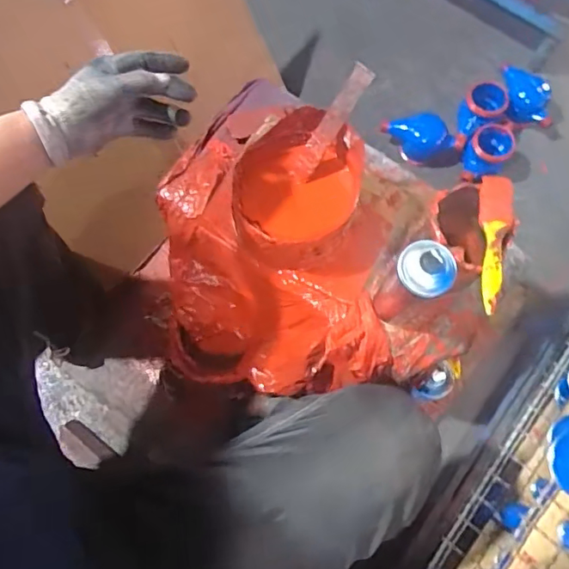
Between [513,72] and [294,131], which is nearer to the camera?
[294,131]

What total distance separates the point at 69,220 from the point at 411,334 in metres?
0.56

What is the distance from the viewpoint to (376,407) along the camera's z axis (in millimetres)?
478

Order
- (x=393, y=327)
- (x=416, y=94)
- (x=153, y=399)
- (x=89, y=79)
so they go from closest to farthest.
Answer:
(x=89, y=79) < (x=393, y=327) < (x=153, y=399) < (x=416, y=94)

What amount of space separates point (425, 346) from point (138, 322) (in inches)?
19.88

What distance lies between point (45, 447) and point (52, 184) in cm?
40.9

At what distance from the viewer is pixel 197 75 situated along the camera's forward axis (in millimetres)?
1003

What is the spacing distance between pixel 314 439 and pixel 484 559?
0.37 meters

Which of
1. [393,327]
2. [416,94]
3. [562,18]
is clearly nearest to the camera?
[393,327]

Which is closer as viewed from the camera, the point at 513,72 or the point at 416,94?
the point at 513,72

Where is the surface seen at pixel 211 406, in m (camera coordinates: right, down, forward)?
(-0.127, 0.212, 0.894)

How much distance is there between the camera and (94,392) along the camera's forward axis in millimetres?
912

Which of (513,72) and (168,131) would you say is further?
(513,72)

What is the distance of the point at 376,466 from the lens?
17.82 inches

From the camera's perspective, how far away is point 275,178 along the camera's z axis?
2.249ft

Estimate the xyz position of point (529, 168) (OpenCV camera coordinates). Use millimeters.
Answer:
(517, -245, 1086)

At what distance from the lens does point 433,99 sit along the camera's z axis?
1.19 meters

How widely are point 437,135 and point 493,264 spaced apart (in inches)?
20.21

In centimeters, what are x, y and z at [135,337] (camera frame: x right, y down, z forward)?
(-26.7, 9.5, 92.4)

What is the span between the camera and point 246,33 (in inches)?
37.57

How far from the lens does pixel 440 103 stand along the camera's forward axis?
1189 mm

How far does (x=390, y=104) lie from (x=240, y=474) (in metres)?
0.97

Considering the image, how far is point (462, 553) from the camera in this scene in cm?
66.9
